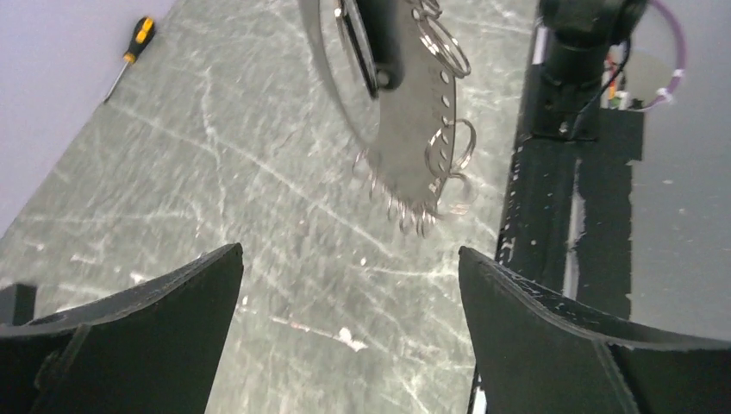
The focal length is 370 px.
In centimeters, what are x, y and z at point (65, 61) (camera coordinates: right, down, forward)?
(-49.5, -24.5, 61.0)

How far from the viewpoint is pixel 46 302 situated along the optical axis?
48.6 cm

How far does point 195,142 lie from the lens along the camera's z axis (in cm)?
56.0

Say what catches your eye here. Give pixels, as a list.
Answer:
- keyring [412, 121]

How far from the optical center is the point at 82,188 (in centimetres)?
57.3

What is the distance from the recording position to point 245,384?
1.243 ft

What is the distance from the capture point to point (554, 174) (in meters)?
0.402

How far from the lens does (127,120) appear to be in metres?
0.623

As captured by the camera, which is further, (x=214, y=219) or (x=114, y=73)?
(x=114, y=73)

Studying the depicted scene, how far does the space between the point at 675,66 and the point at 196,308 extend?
55.3 centimetres

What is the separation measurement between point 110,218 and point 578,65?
63.6cm

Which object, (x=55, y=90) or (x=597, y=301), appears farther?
(x=55, y=90)

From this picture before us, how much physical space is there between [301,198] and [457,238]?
19.7cm

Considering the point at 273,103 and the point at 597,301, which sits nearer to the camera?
the point at 597,301

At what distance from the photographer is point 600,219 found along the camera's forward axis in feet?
1.208

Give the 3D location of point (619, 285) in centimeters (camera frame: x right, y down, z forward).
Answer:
(23.4, 6.9, 33.8)

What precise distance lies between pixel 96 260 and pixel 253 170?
0.803 ft

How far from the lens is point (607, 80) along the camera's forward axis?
1.428 feet
